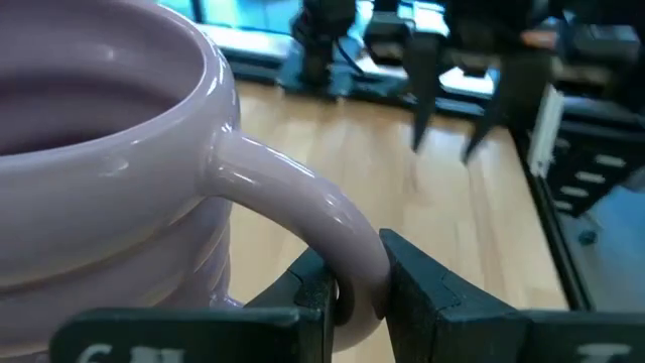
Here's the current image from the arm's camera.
farther from viewpoint the point at (617,125) vs the point at (166,248) = the point at (617,125)
distance camera to the point at (598,28) = 209 millimeters
the point at (540,204) z-depth = 467 millimeters
